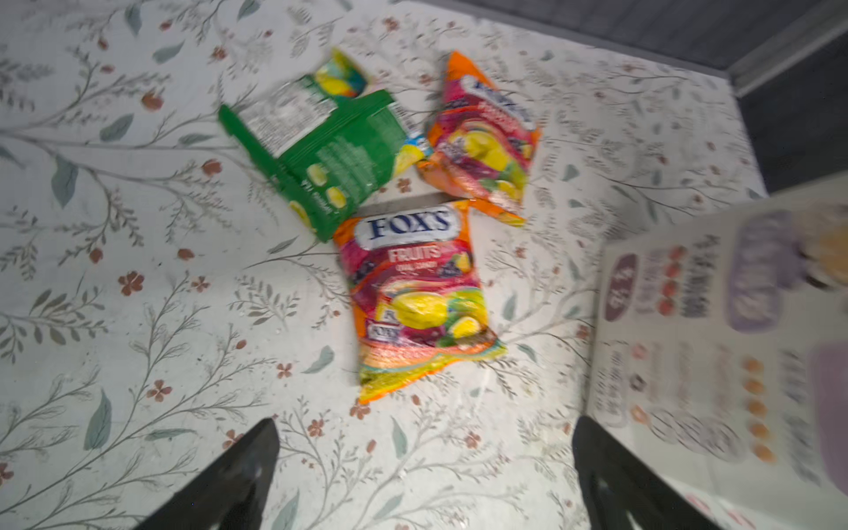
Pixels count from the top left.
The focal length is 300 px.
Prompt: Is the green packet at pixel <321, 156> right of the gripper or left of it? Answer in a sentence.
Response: With the gripper as reference, the green packet at pixel <321, 156> sits to the left.

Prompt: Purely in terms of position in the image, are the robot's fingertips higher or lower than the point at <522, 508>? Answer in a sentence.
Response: In the image, the robot's fingertips appear higher than the point at <522, 508>.

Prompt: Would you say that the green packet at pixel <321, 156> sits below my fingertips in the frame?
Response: No.

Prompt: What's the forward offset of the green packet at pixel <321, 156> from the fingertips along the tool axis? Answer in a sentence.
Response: Along the gripper's pointing direction, the green packet at pixel <321, 156> lies ahead of the fingertips by 20.9 centimeters.

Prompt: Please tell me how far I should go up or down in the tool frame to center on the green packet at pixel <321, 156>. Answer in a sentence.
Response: The TCP, moving up or down in the tool frame to center on the green packet at pixel <321, 156>, needs to go 5.2 centimeters up.

